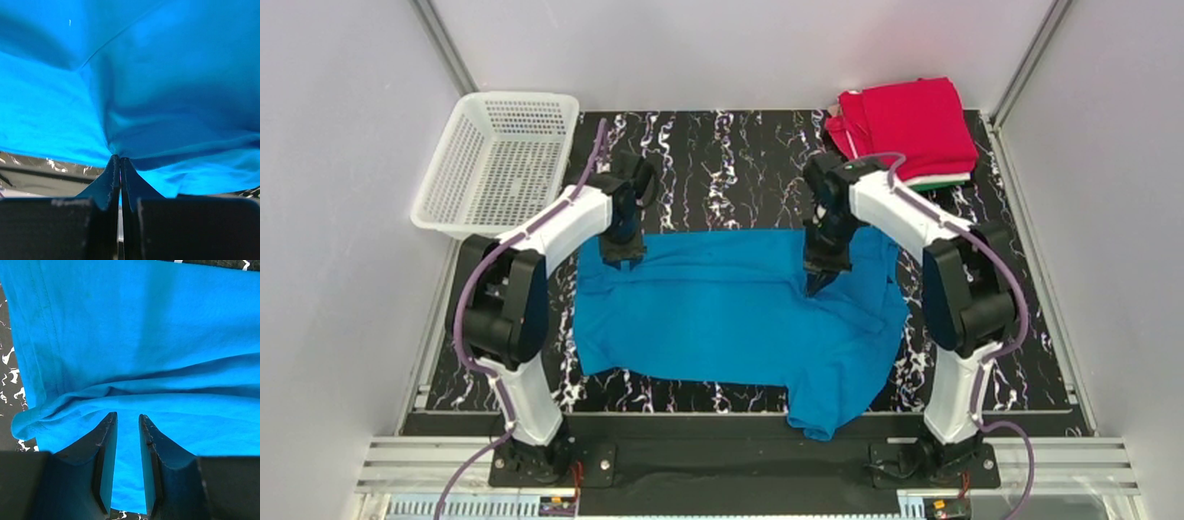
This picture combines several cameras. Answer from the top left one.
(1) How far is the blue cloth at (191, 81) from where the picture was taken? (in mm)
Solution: 158 mm
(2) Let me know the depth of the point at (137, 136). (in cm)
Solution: 21.2 cm
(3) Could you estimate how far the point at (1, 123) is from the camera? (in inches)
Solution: 10.4 in
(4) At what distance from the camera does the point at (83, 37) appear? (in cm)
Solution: 14.7 cm
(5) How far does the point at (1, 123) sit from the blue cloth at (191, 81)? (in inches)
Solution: 9.3 in
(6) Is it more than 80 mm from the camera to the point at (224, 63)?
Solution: Yep
